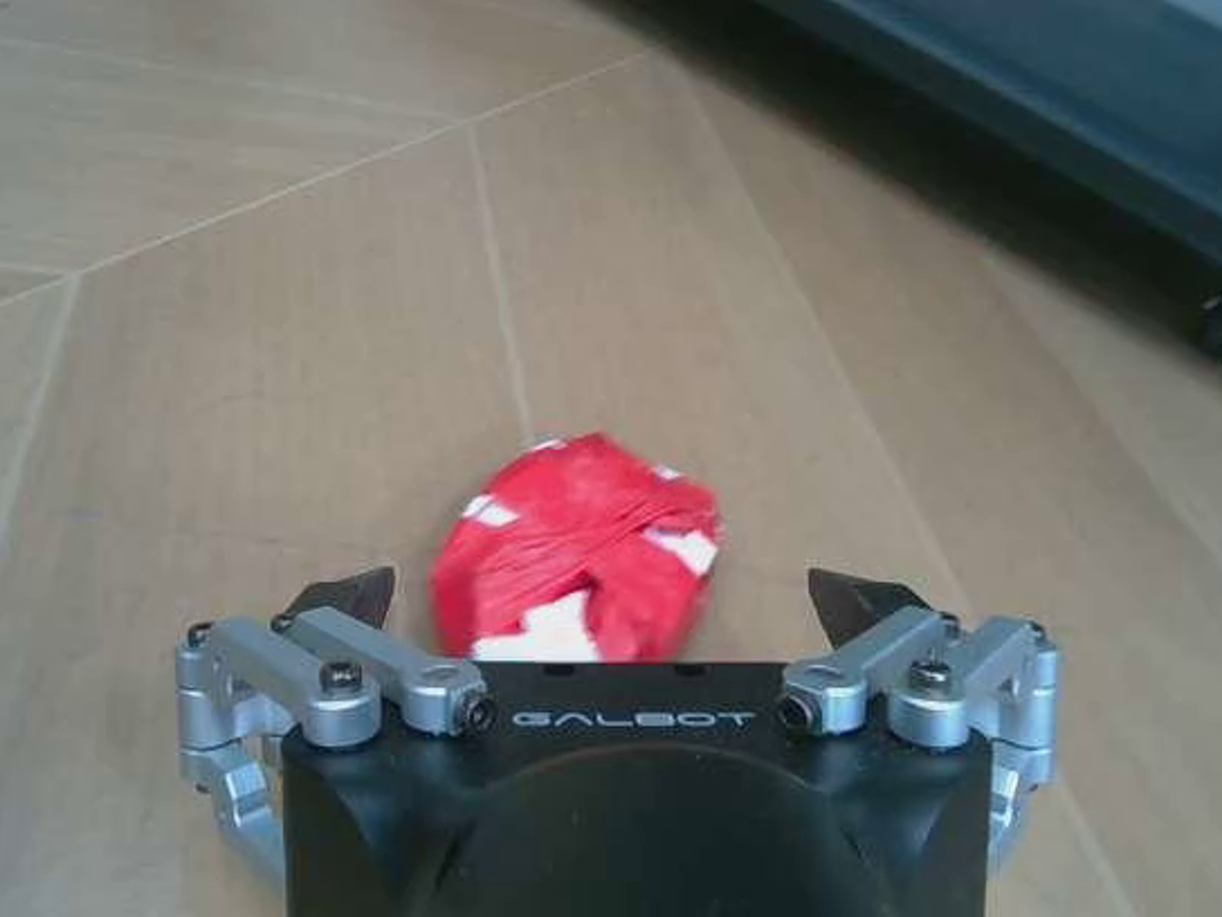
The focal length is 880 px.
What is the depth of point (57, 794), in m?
0.175
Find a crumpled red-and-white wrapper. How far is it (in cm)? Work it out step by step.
Position in the image: (573, 565)
Edge pixels: (446, 543), (718, 551)
Apparent size = sqrt((718 - 446)^2 + (551 - 543)^2) = 272 px
True size: about 7.1 cm
Depth = focal length * true size / apparent size = 880 * 7.1 / 272 = 23.0 cm
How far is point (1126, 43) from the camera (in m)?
0.559
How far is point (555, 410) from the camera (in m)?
0.294
